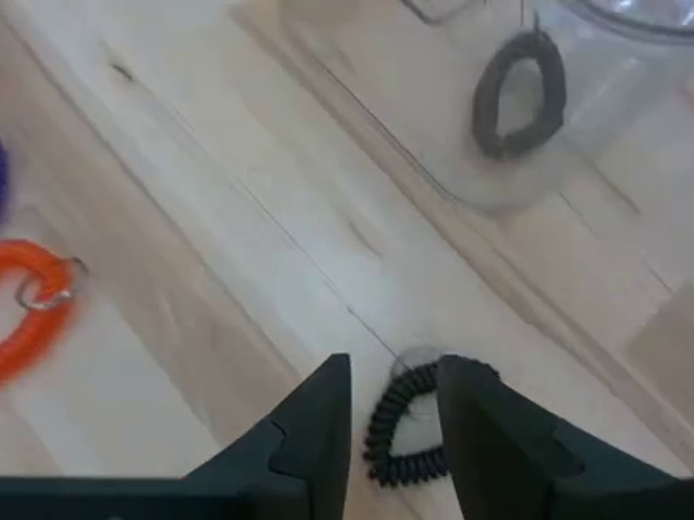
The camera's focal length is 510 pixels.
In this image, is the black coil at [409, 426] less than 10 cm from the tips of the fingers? yes
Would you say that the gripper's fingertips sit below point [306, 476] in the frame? no
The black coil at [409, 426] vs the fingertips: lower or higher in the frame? lower
